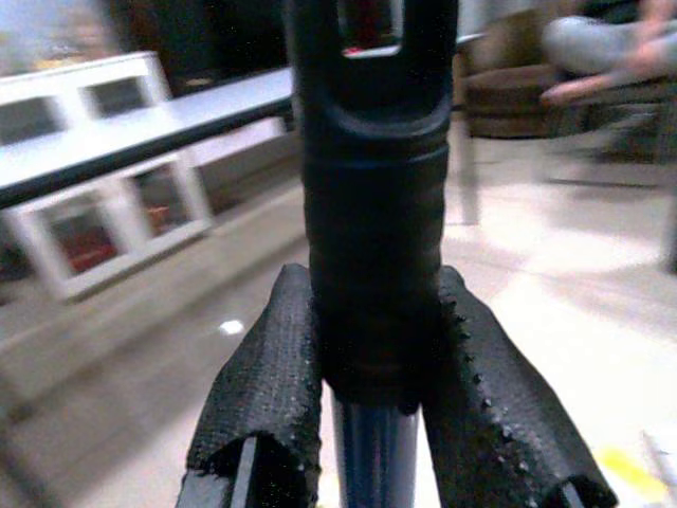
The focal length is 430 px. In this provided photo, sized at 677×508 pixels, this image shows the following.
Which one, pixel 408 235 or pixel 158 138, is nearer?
pixel 408 235

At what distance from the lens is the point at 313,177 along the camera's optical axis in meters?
0.07

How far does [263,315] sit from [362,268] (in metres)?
0.02

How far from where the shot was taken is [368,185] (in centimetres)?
6.2

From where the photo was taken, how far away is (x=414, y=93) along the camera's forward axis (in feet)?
0.20

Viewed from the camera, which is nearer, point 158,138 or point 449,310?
point 449,310

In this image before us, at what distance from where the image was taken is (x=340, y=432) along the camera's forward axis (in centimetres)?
9.6

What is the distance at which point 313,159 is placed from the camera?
6.3 centimetres

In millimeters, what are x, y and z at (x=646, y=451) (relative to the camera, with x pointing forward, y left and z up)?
(784, -563, -370)

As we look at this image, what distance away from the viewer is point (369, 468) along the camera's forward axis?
0.10 metres

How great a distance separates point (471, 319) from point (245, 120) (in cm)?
83.4

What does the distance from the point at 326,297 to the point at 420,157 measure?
29 mm

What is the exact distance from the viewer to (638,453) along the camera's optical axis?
2.574 ft

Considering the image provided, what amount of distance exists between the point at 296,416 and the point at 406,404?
3.3 cm

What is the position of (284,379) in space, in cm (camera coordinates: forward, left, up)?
(6.1, 0.8, -1.8)

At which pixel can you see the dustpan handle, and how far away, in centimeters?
(372, 213), 6.3 centimeters

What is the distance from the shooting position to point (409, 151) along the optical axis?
0.06m
